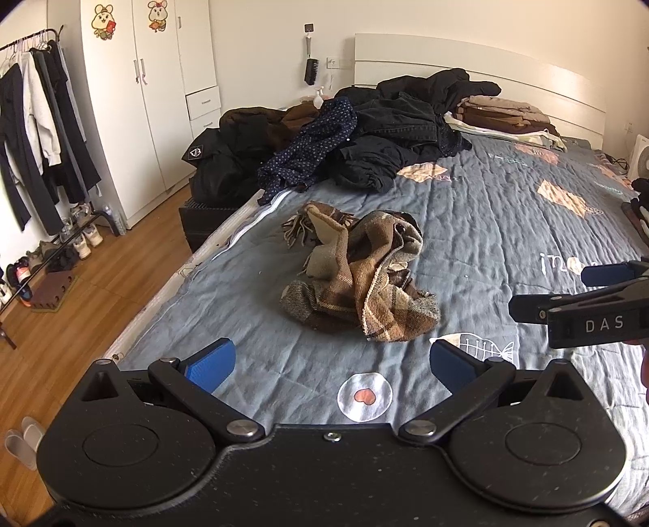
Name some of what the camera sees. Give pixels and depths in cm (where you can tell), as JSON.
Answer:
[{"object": "fan", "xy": [639, 158]}, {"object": "crumpled brown plaid scarf", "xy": [361, 280], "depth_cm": 40.3}, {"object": "grey-blue bed cover", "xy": [507, 227], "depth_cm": 64.4}]

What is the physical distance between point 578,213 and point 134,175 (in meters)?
2.191

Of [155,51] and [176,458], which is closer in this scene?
[176,458]

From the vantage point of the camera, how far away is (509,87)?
1371 mm

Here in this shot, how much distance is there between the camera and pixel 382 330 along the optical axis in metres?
0.382

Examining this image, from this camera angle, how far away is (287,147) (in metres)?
0.837

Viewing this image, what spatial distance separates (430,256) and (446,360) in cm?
47.5

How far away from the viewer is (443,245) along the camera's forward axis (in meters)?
0.590

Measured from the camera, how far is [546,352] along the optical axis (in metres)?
0.382

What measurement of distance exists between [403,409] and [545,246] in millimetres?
532

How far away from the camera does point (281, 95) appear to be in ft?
6.460

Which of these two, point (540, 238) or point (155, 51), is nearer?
point (540, 238)

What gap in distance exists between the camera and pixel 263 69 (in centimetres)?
186.1

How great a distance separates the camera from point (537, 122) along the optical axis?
1.213 metres

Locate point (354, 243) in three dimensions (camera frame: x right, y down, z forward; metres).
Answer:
(0.036, -0.039, 0.485)

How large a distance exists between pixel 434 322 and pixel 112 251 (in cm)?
178.5

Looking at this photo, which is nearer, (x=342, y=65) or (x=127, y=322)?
(x=127, y=322)

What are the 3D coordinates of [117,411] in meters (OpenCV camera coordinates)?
(-0.052, 0.035, 0.054)
